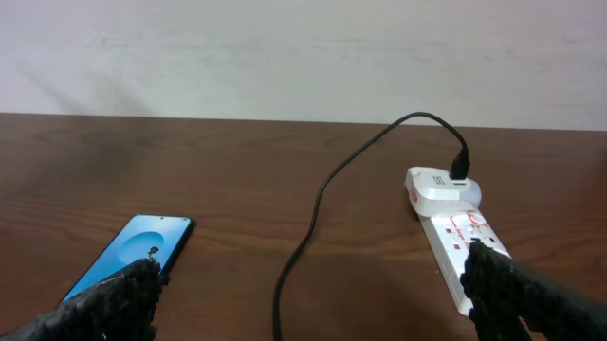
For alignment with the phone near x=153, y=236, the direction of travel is left.
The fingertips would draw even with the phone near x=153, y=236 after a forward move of 194 millimetres.
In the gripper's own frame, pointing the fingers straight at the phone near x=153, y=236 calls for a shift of 158 millimetres left and 129 millimetres down.
